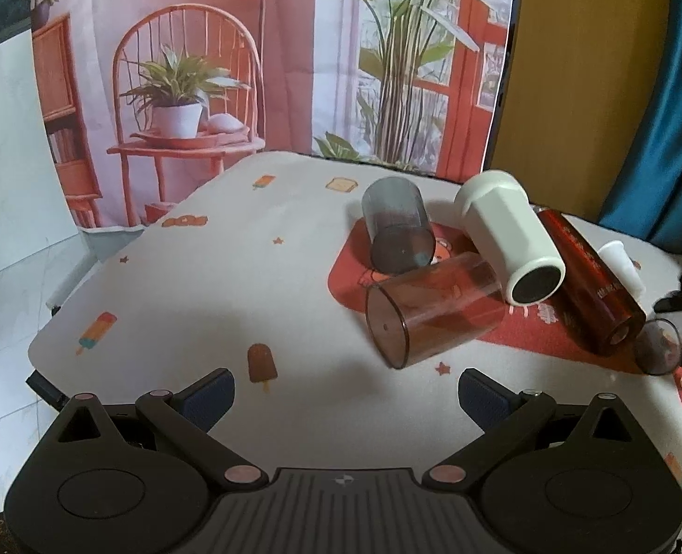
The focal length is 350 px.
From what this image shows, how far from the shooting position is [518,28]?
0.465 meters

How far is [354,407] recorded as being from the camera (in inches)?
9.02

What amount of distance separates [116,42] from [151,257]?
64.3 centimetres

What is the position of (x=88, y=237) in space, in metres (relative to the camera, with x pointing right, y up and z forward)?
(-0.856, 0.142, 0.949)

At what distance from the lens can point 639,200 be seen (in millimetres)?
405

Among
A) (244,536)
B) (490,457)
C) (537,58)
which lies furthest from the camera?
(537,58)

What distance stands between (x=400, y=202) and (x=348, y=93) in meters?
0.419

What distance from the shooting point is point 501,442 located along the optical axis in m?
0.068

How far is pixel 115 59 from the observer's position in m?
0.573

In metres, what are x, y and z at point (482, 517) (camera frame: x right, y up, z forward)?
(0.024, -0.040, 0.045)

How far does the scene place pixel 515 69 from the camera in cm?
51.4

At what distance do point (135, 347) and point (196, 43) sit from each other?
64.7cm

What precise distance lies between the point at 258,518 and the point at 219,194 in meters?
0.468

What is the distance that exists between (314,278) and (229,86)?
554mm

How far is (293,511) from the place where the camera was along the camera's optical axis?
0.160 ft

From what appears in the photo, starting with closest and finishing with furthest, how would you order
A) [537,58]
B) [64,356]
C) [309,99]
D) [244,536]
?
[244,536] → [64,356] → [537,58] → [309,99]

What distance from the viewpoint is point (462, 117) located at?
0.621 m

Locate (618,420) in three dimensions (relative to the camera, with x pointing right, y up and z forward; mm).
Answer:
(75, -38, 65)

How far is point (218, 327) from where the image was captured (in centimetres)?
27.9

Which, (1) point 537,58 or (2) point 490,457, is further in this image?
(1) point 537,58

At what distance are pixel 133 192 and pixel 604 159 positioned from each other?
1092mm

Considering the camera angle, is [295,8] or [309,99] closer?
[295,8]
